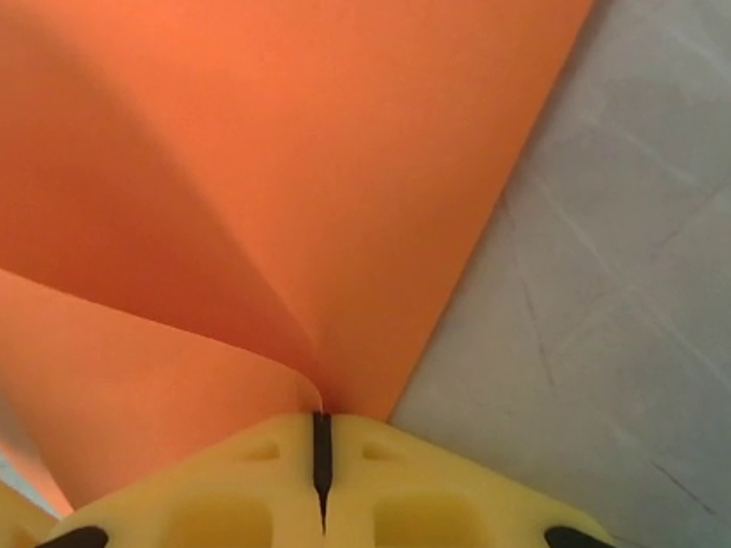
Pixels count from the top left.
From the fingertips, how far forward (along the gripper axis) is the orange paper located at 214,36? Answer: ~0.014 m
up/down in my cam frame to face the orange paper located at 214,36 Answer: up
How far must I translate sideways so my jaws align with the orange paper located at 214,36? Answer: left 0.013 m
